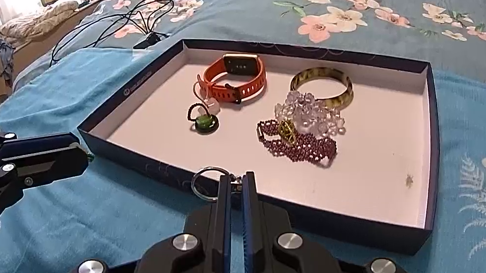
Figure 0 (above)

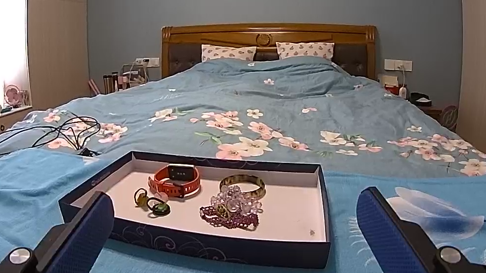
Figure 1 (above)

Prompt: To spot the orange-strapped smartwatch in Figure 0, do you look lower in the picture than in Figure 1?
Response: no

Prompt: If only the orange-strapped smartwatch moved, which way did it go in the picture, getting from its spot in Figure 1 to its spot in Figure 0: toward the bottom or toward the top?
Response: toward the top

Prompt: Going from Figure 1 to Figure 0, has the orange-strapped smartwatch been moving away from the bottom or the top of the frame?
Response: the bottom

